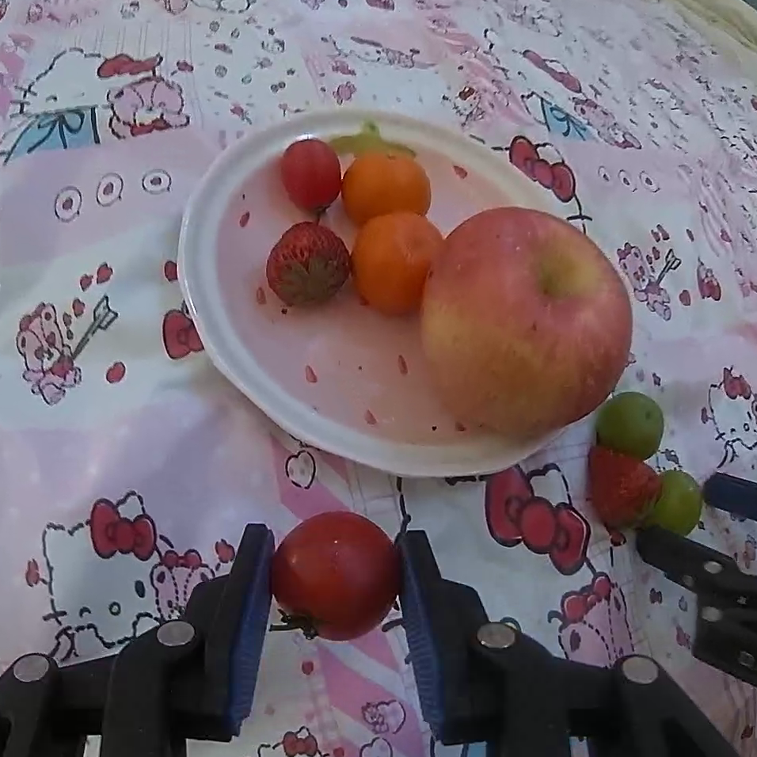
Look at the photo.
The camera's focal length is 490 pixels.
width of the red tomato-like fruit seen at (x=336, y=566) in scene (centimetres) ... 3.0
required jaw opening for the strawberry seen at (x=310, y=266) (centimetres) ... 3.4
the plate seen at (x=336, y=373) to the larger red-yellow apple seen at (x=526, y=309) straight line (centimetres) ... 8.7
